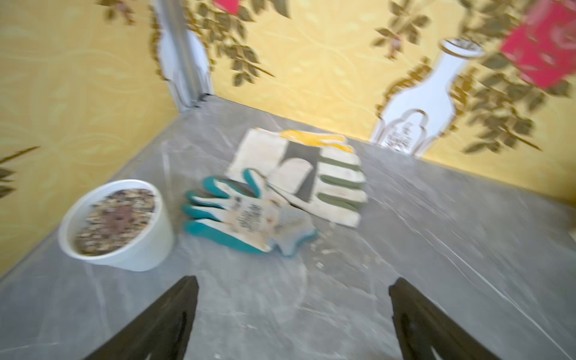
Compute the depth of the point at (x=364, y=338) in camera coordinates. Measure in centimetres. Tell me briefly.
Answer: In this image, the depth of the point at (x=364, y=338) is roughly 24.7 centimetres.
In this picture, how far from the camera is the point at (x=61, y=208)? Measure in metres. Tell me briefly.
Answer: The depth of the point at (x=61, y=208) is 0.335 metres.
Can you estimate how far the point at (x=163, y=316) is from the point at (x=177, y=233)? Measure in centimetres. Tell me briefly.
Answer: Measured in 3D, the distance from the point at (x=177, y=233) to the point at (x=163, y=316) is 26.5 centimetres.
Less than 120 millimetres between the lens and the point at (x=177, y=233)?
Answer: No
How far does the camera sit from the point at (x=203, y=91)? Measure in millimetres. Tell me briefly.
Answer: The point at (x=203, y=91) lies at roughly 542 millimetres from the camera.
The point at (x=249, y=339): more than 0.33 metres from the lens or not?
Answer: No
